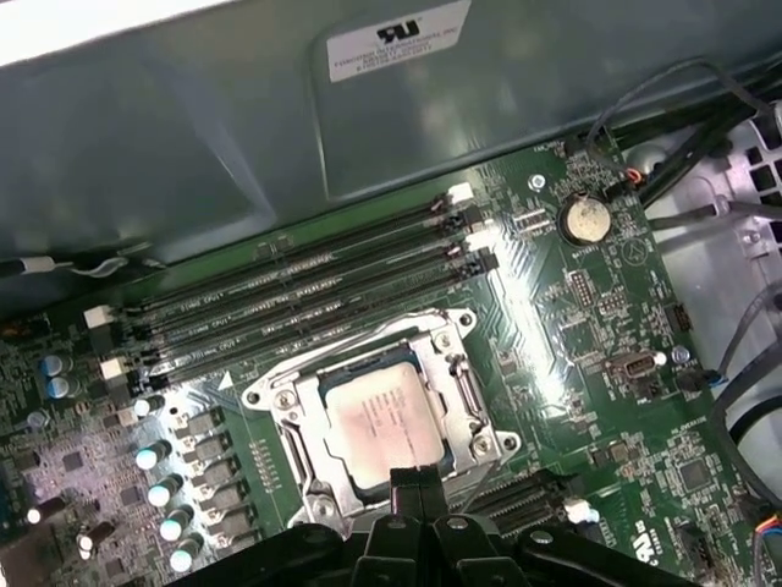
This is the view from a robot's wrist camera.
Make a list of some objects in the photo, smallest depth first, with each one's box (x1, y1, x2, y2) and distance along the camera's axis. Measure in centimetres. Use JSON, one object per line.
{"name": "silver screw", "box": [530, 531, 554, 545], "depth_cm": 10.5}
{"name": "cylindrical capacitor", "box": [77, 521, 115, 552], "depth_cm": 17.9}
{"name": "cylindrical capacitor", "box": [27, 497, 66, 525], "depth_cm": 18.1}
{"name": "cylindrical capacitor", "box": [170, 533, 203, 572], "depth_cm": 18.4}
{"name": "cylindrical capacitor", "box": [46, 375, 81, 400], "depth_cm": 18.4}
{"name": "cylindrical capacitor", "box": [160, 506, 193, 542], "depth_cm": 18.4}
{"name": "cylindrical capacitor", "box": [39, 355, 73, 378], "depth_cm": 18.4}
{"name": "cylindrical capacitor", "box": [148, 474, 182, 508], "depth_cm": 18.5}
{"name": "cylindrical capacitor", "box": [136, 440, 171, 471], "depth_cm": 18.6}
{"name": "cylindrical capacitor", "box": [133, 395, 165, 418], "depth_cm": 18.7}
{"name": "green motherboard", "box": [0, 142, 751, 586], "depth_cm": 19.2}
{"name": "black memory slot", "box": [149, 251, 497, 389], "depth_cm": 19.4}
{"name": "silver screw", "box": [275, 390, 297, 410], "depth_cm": 19.4}
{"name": "black memory slot", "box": [150, 227, 442, 336], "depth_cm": 19.7}
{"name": "black memory slot", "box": [158, 245, 452, 361], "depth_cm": 20.4}
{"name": "silver screw", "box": [671, 345, 692, 364], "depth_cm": 21.4}
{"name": "silver screw", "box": [528, 174, 546, 192], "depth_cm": 21.5}

